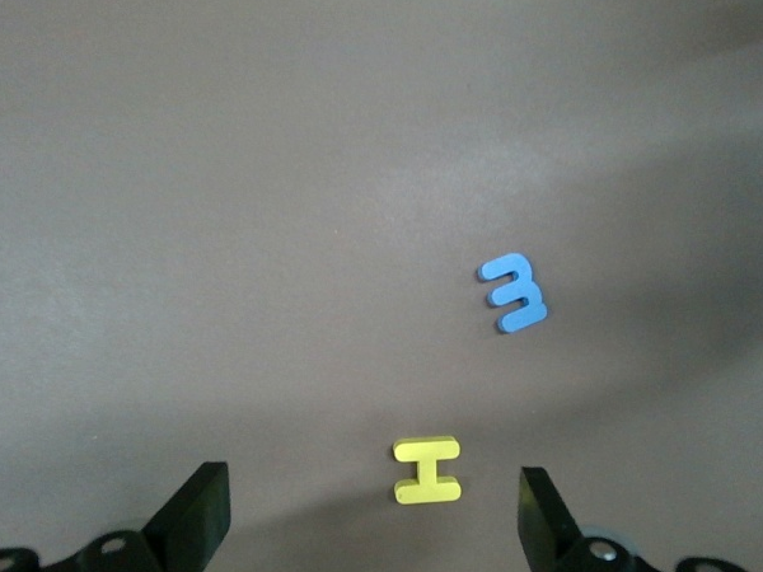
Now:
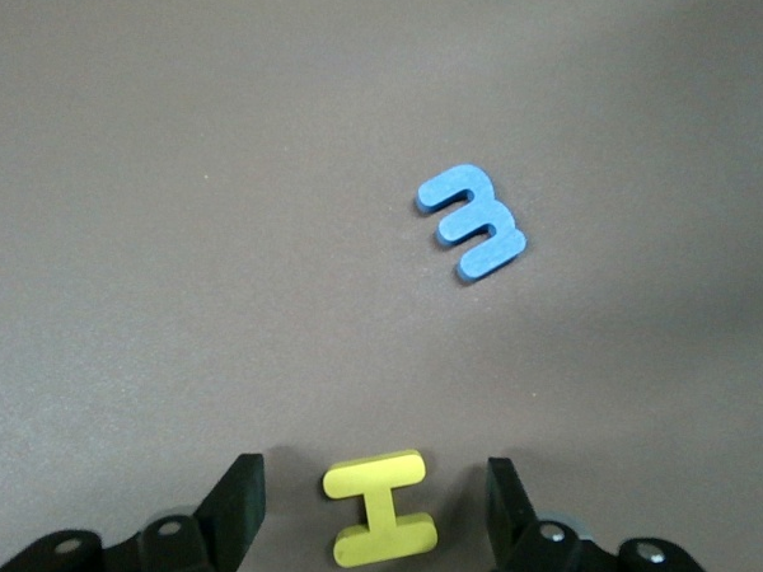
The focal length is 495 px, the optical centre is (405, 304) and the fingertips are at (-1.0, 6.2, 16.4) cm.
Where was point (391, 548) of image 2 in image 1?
[432, 496]
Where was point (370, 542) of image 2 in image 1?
[419, 490]
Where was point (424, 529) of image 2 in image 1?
[453, 487]
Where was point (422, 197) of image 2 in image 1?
[483, 272]
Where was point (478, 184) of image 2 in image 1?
[522, 269]
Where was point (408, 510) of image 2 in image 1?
[445, 473]
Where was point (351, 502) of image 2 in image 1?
[409, 464]
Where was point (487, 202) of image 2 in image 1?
[526, 282]
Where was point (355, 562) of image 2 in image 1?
[409, 501]
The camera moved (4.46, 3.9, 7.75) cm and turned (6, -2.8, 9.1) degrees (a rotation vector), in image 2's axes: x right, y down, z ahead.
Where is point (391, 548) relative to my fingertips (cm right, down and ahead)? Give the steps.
Same point in image 1: (432, 496)
Lens distortion: small
Without the rotation = (432, 496) rotated by (-6, 2.8, -9.1) degrees = (494, 550)
Disparity in x = 494 - 391 = 103 px
Pixels from centre = 494 - 405 = 89 px
Depth = (focal length * move right - pixels from centre * move ahead) / disparity = (495 * 4.46 - 89 * 7.75) / 103 = (2207.7 - 689.75) / 103 = 1517.95 / 103 = 14.7 cm
Right of the camera = (x - centre x) * depth / focal length = (391 - 405) * 14.7 / 495 = -0.4 cm
Down from the camera = (y - centre y) * depth / focal length = (548 - 304) * 14.7 / 495 = 7.2 cm
Offset = (right, down, depth) - fingertips = (-0.4, 7.2, 14.7) - (-1.0, 6.2, 16.4) = (0.6, 1.0, -1.7) cm
Between the fingers? maybe
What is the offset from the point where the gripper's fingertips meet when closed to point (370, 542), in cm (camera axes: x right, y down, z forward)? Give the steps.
Same point in image 1: (419, 490)
Lens distortion: small
Without the rotation = (419, 490) rotated by (-6, 2.8, -9.1) degrees = (479, 546)
Disparity in x = 479 - 370 = 109 px
Pixels from centre = 479 - 405 = 74 px
Depth = (focal length * move right - pixels from centre * move ahead) / disparity = (495 * 4.46 - 74 * 7.75) / 109 = (2207.7 - 573.5) / 109 = 1634.2 / 109 = 15.0 cm
Right of the camera = (x - centre x) * depth / focal length = (370 - 405) * 15.0 / 495 = -1.1 cm
Down from the camera = (y - centre y) * depth / focal length = (542 - 304) * 15.0 / 495 = 7.2 cm
Offset = (right, down, depth) - fingertips = (-1.1, 7.2, 15.0) - (-1.0, 6.2, 16.4) = (-0.1, 1.0, -1.4) cm
Between the fingers? yes
